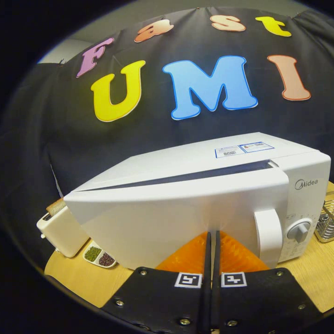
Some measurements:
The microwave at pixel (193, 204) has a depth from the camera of 12 cm.
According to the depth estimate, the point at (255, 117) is 48 cm from the camera.
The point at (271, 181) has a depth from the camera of 10 cm.
